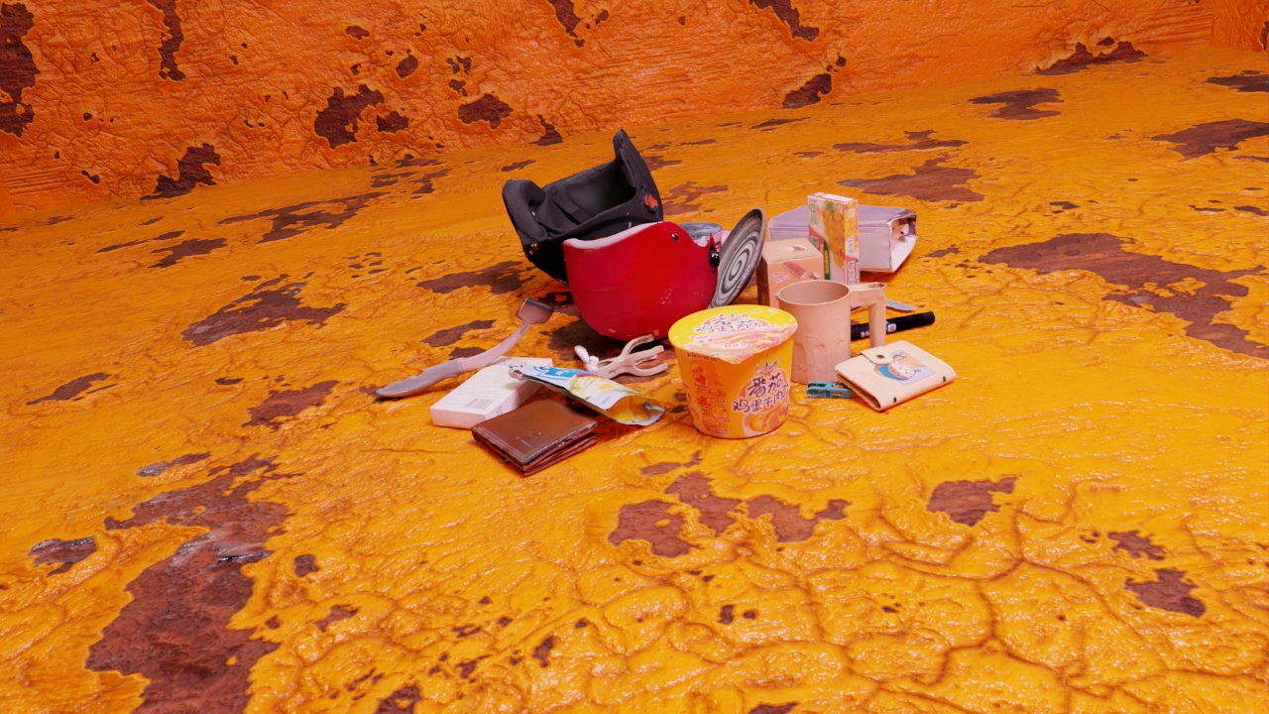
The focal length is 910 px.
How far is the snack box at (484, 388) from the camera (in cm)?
113.4
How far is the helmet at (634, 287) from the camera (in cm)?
124.4
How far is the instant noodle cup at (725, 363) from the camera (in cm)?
99.6
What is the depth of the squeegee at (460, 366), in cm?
117.9
